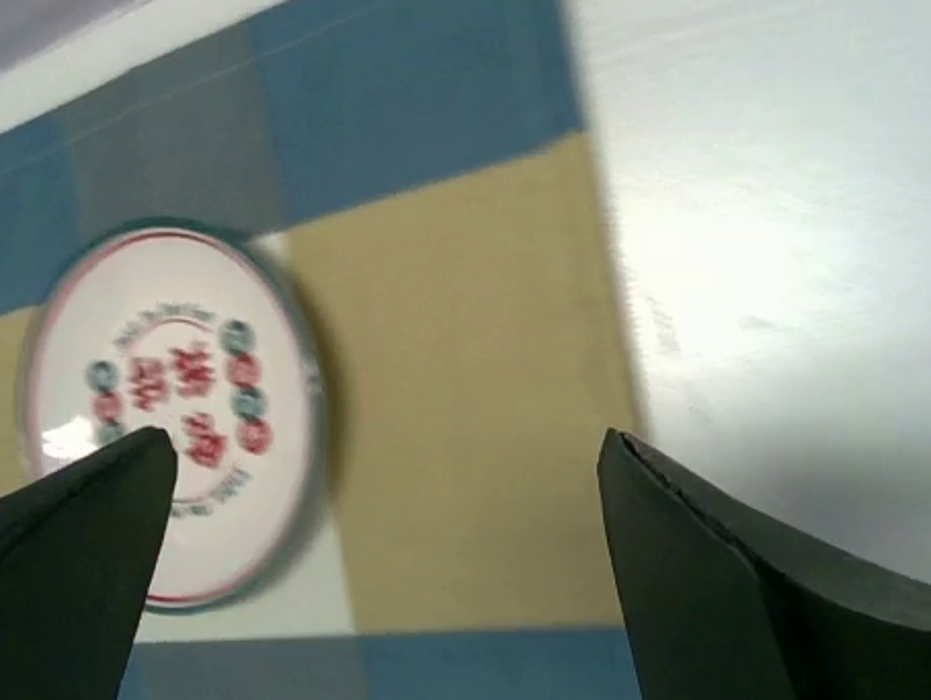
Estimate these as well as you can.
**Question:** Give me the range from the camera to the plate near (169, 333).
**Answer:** about 426 mm

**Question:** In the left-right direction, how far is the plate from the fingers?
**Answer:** left: 127 mm

